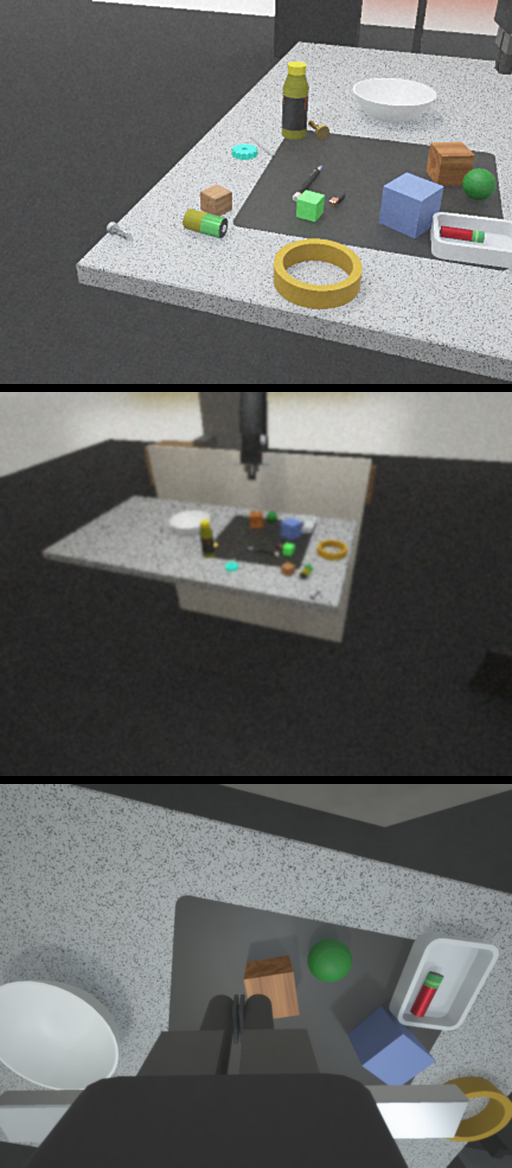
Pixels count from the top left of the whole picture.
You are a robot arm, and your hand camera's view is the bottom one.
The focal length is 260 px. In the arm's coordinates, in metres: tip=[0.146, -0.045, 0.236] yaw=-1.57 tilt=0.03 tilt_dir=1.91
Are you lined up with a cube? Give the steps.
Cube: at (273, 984)
Going straight down, the gripper lands at: (253, 931)
Error right in the image ≈ 0.019 m
Error up in the image ≈ -0.039 m
Image right, in the arm's axes = (cos(yaw), sin(yaw)) = (cos(-1.57), sin(-1.57)) = (0.001, -1.000)
Image up, in the arm's axes = (-sin(yaw), cos(yaw)) = (1.000, 0.001)
Move = error right × image right + error up × image up = 0.019 × (0.001, -1.000) + (-0.039) × (1.000, 0.001) = (-0.039, -0.019) m
Goal = tip + move = (0.146, -0.045) + (-0.039, -0.019) = (0.107, -0.064) m
Length of the move = √((-0.039)² + (-0.019)²) = 0.043 m
Lined up (within 0.02 m)? 0.043 ≥ 0.02, so no
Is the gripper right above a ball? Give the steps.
Ball: at (329, 960)
Going straight down, the gripper lands at: (253, 931)
Error right in the image ≈ 0.071 m
Error up in the image ≈ -0.018 m
Image right, in the arm's axes = (cos(yaw), sin(yaw)) = (cos(-1.57), sin(-1.57)) = (0.001, -1.000)
Image up, in the arm's axes = (-sin(yaw), cos(yaw)) = (1.000, 0.001)
Move = error right × image right + error up × image up = 0.071 × (0.001, -1.000) + (-0.018) × (1.000, 0.001) = (-0.018, -0.071) m
Goal = tip + move = (0.146, -0.045) + (-0.018, -0.071) = (0.128, -0.116) m
Length of the move = √((-0.018)² + (-0.071)²) = 0.073 m
Lined up (within 0.02 m)? 0.073 ≥ 0.02, so no
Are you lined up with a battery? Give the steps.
Battery: at (426, 993)
Going straight down, the gripper lands at: (253, 931)
Error right in the image ≈ 0.184 m
Error up in the image ≈ -0.066 m
Image right, in the arm's axes = (cos(yaw), sin(yaw)) = (cos(-1.57), sin(-1.57)) = (0.001, -1.000)
Image up, in the arm's axes = (-sin(yaw), cos(yaw)) = (1.000, 0.001)
Move = error right × image right + error up × image up = 0.184 × (0.001, -1.000) + (-0.066) × (1.000, 0.001) = (-0.066, -0.184) m
Goal = tip + move = (0.146, -0.045) + (-0.066, -0.184) = (0.080, -0.229) m
Length of the move = √((-0.066)² + (-0.184)²) = 0.195 m
Lined up (within 0.02 m)? 0.195 ≥ 0.02, so no
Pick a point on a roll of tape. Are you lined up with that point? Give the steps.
Roll of tape: at (488, 1115)
Going straight down, the gripper lands at: (253, 931)
Error right in the image ≈ 0.317 m
Error up in the image ≈ -0.260 m
Image right, in the arm's axes = (cos(yaw), sin(yaw)) = (cos(-1.57), sin(-1.57)) = (0.001, -1.000)
Image up, in the arm's axes = (-sin(yaw), cos(yaw)) = (1.000, 0.001)
Move = error right × image right + error up × image up = 0.317 × (0.001, -1.000) + (-0.260) × (1.000, 0.001) = (-0.260, -0.317) m
Goal = tip + move = (0.146, -0.045) + (-0.260, -0.317) = (-0.114, -0.362) m
Length of the move = √((-0.260)² + (-0.317)²) = 0.410 m
Lined up (within 0.02 m)? 0.410 ≥ 0.02, so no
